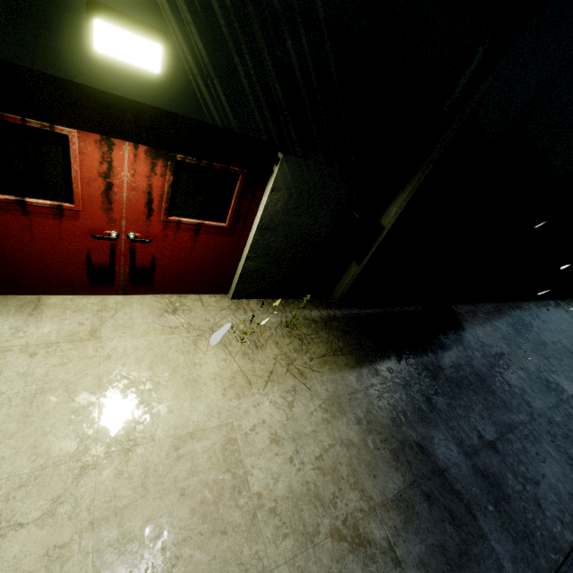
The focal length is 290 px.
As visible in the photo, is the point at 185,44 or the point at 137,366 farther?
the point at 137,366

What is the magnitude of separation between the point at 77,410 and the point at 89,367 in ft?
1.50

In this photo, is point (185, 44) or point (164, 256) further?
point (164, 256)

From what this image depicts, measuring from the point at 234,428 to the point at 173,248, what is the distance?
225 centimetres

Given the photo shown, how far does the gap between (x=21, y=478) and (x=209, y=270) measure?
8.88ft

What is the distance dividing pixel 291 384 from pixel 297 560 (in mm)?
1694

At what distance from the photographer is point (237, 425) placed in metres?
3.13

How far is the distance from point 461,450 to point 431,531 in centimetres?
135

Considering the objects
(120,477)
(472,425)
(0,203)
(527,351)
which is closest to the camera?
(120,477)

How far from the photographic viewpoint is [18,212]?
2.71m

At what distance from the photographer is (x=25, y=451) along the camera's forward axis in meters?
2.34

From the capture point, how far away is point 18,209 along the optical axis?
106 inches

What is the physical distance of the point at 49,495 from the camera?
7.25 feet

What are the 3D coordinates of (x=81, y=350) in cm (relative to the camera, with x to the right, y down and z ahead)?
(-222, 69, 310)

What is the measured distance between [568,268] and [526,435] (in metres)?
8.44

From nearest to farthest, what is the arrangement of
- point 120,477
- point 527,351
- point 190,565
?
1. point 190,565
2. point 120,477
3. point 527,351

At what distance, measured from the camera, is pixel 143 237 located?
132 inches

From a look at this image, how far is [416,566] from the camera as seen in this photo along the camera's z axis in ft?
9.14

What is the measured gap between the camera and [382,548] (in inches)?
110

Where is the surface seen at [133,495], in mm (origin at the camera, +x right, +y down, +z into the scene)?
(-1276, 1747, 2395)

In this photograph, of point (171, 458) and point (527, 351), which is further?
point (527, 351)

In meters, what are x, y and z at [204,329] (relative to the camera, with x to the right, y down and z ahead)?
(-1.12, 0.59, 3.91)

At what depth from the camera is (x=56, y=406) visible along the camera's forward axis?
264cm
